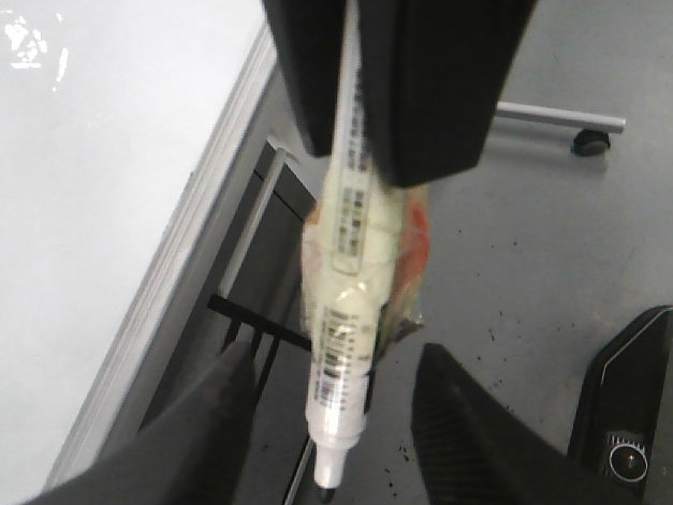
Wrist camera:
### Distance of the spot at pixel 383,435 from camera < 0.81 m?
no

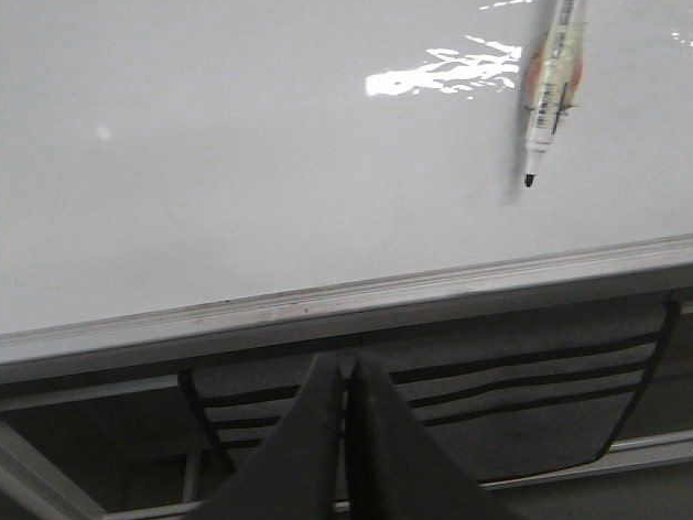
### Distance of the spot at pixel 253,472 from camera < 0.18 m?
yes

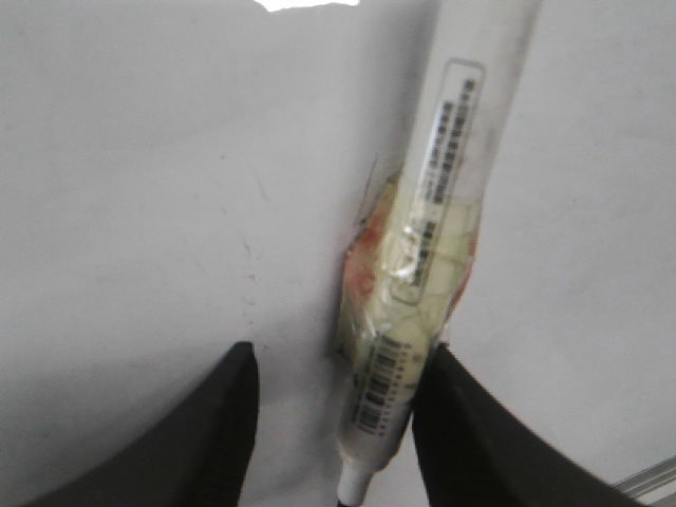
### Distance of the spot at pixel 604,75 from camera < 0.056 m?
no

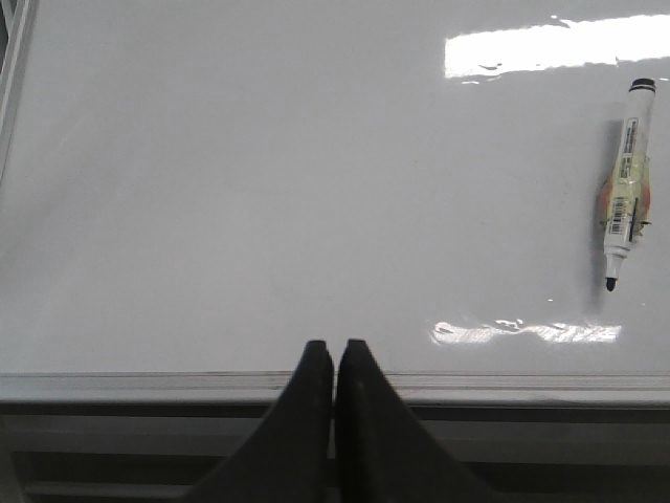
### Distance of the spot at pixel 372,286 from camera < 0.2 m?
no

